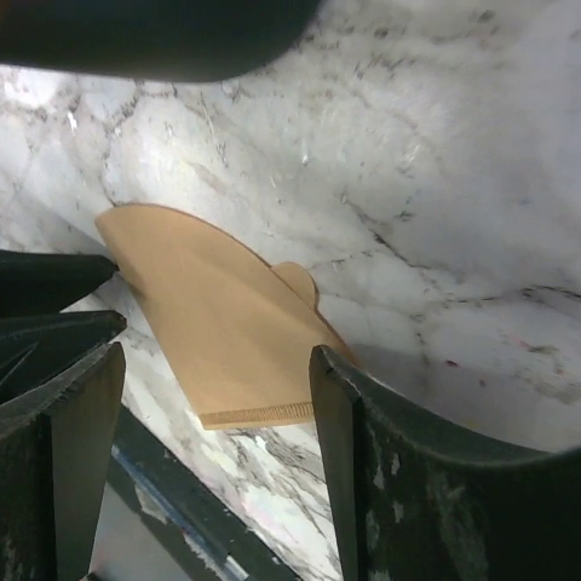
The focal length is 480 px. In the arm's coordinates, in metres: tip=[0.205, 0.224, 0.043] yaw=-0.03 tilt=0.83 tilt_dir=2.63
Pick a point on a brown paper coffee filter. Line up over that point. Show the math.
Brown paper coffee filter: at (236, 333)
Spot straight below the gripper: (279, 316)
Gap right in the image ≈ -0.021 m
Gap up in the image ≈ -0.018 m
Image right, in the arm's axes = (cos(yaw), sin(yaw)) = (cos(-0.03), sin(-0.03)) = (1.000, -0.030)
Image up, in the arm's axes = (-sin(yaw), cos(yaw)) = (0.030, 1.000)
Move = gap right * image right + gap up * image up = -0.021 * (1.000, -0.030) + (-0.018) * (0.030, 1.000) = (-0.022, -0.017) m
Target = tip + move = (0.205, 0.224) + (-0.022, -0.017) = (0.183, 0.207) m
Length of the move = sqrt((-0.022)^2 + (-0.017)^2) = 0.028 m
Already lined up (within 0.02 m)? 0.028 >= 0.02, so no
